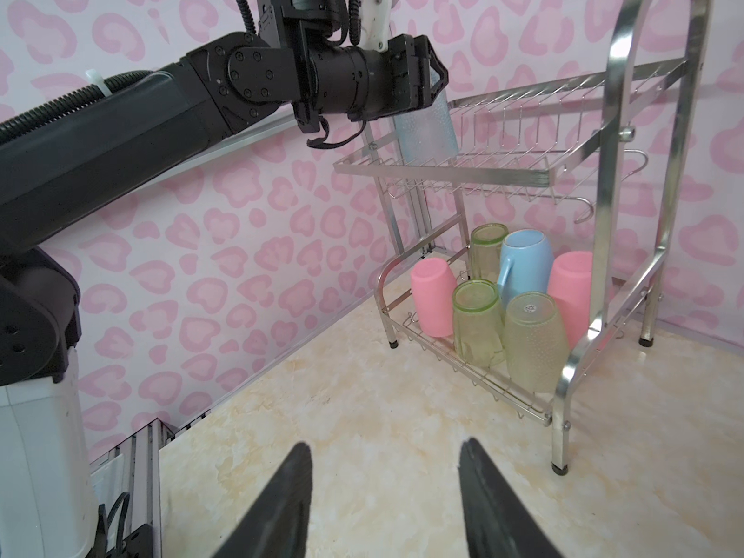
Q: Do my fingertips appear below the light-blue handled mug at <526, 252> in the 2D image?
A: Yes.
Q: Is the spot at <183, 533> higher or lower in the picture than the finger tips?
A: In the picture, the spot at <183, 533> appears lower than the finger tips.
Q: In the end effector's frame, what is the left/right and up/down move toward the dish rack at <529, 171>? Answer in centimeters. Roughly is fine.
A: To center the dish rack at <529, 171> on the tool axis, the gripper moves 10 cm to the right and 6 cm up.
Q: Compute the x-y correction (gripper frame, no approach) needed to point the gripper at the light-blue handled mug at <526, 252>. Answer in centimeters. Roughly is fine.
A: It's 21 cm to the right and 8 cm down.
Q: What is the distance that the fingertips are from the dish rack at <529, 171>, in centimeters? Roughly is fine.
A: Close to 19 cm.
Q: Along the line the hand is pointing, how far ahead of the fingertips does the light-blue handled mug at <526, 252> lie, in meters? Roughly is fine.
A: Close to 0.35 m.
